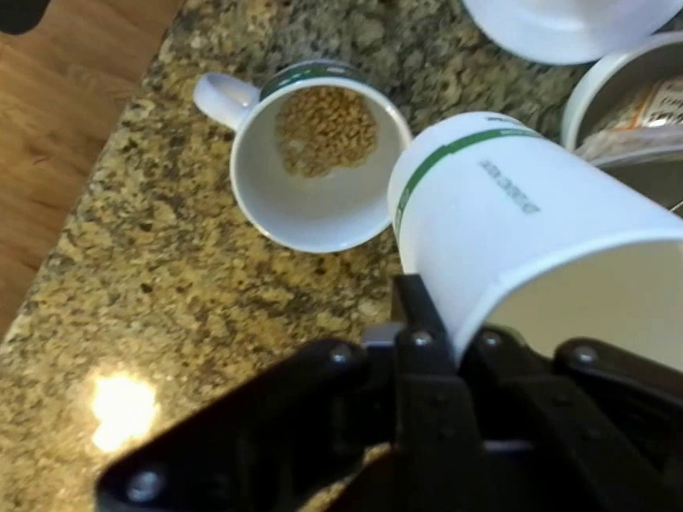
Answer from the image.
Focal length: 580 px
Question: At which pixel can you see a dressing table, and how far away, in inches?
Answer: I can't spot any dressing table.

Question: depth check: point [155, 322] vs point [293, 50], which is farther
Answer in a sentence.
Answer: I think point [155, 322].

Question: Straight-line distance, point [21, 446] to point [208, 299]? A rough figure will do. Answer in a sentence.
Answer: They're about 12 inches apart.

